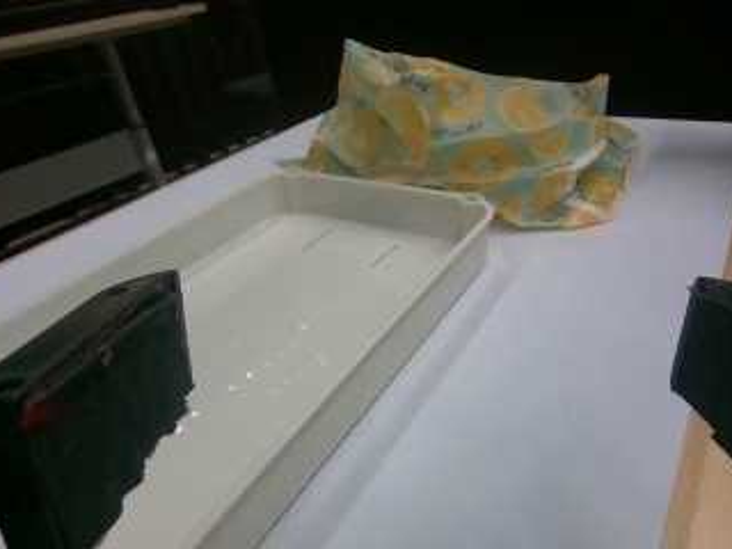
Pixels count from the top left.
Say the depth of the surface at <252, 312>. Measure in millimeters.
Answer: approximately 320 mm
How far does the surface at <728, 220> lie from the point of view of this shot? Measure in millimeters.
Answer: approximately 339 mm
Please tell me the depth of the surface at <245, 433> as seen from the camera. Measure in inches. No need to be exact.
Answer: approximately 9 in
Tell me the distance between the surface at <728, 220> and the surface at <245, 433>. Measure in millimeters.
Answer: approximately 348 mm
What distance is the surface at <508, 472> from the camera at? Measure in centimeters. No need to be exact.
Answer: approximately 20 cm
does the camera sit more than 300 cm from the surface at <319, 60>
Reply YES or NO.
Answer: NO
